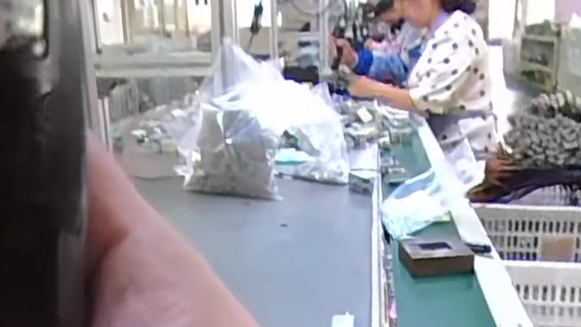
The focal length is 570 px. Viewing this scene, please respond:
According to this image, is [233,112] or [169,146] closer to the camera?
[233,112]

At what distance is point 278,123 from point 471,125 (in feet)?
2.623

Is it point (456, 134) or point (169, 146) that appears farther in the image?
point (456, 134)

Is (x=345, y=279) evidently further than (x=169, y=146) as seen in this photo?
No

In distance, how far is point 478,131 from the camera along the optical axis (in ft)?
5.654

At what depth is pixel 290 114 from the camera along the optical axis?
1123 millimetres

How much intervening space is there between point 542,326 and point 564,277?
0.100m

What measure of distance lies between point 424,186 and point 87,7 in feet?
2.025

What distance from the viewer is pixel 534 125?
2541 mm

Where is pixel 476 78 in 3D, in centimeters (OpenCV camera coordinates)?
(57.7, -26.2, 178.0)

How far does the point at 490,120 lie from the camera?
1724mm

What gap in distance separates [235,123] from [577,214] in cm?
86.1

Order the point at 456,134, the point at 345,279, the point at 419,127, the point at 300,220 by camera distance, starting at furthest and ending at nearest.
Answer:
1. the point at 456,134
2. the point at 419,127
3. the point at 300,220
4. the point at 345,279

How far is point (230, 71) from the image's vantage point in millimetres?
953

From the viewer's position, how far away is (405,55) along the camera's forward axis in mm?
1890

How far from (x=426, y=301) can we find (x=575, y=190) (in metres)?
0.884

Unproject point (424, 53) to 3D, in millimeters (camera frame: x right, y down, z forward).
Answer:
(398, -326, 1706)

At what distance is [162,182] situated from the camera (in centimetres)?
97.5

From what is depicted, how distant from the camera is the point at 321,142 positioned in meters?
1.028

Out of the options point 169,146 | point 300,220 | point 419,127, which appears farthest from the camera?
point 419,127

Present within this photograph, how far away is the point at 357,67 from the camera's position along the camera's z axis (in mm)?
2067

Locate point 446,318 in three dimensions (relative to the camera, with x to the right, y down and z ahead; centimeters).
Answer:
(17.2, 17.1, 63.7)

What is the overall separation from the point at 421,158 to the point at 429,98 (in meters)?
0.254
